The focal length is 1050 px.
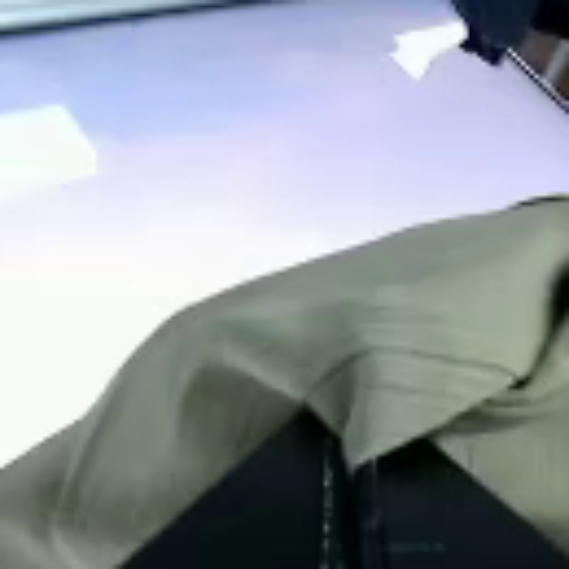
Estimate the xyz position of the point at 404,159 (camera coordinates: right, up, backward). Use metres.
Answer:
(0.125, 0.129, -1.082)

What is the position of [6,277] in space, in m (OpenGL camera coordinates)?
(-0.210, 0.005, -0.803)

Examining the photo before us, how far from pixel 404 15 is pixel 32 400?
2.519 feet

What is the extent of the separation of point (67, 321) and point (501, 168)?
21.35 inches

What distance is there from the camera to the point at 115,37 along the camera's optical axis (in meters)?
1.069

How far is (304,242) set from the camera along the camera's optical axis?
941mm

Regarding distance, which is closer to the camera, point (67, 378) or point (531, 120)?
point (67, 378)

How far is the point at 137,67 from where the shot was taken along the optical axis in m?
1.045

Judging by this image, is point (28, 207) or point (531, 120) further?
point (531, 120)

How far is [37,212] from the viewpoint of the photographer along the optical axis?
860 mm

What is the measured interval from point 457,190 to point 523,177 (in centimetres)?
10.3

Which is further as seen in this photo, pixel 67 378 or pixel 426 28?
pixel 426 28

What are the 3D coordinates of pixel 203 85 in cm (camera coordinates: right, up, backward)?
(-8.2, 20.2, -105.9)

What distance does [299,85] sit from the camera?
1.115m

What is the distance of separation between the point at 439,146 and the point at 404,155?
0.170ft

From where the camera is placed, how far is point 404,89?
117.6 cm

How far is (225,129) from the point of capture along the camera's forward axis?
1.020 meters

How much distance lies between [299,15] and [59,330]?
1.920ft

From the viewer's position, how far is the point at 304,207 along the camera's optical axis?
0.974 m

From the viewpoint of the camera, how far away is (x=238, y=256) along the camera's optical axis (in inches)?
35.45

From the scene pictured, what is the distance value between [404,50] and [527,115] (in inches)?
6.47
